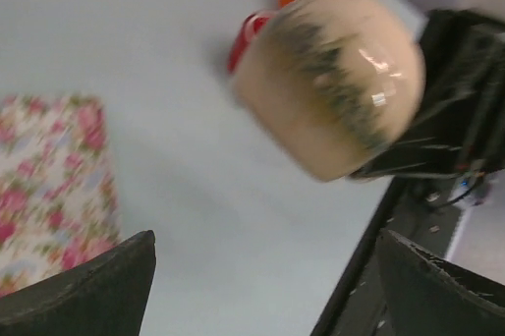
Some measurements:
sideways alignment to the beige mug at (330,79): Right by 3cm
TCP to the beige mug at (330,79) along tool axis: 8cm
